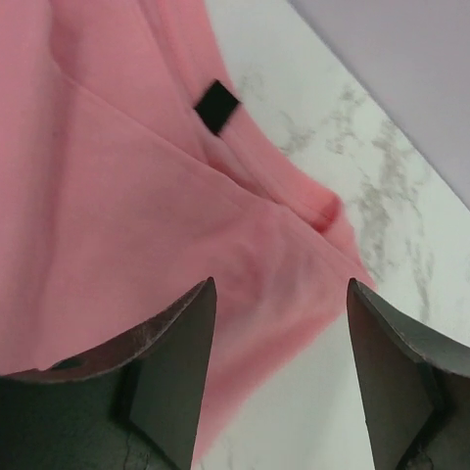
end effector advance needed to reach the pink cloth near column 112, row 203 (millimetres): 27
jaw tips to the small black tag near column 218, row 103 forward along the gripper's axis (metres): 0.077
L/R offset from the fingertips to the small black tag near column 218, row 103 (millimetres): 28 left
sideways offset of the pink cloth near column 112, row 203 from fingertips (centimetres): 6.6 left
